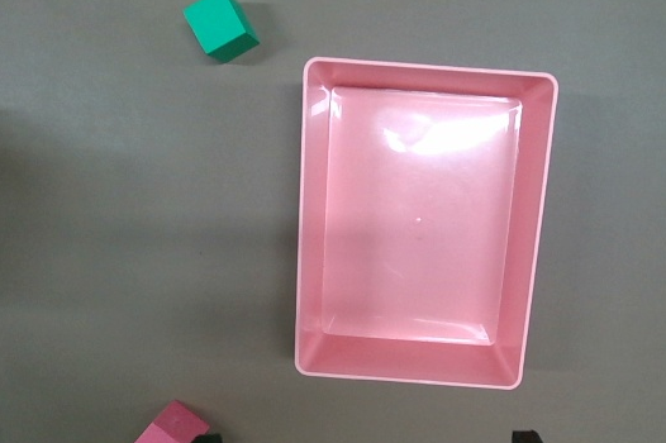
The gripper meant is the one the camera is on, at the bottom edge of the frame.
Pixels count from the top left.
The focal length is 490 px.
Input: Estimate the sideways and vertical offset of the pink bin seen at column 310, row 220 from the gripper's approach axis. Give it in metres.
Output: 0.084 metres to the left and 0.059 metres up
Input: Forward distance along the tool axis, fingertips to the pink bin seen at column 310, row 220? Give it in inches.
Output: 15.1 inches
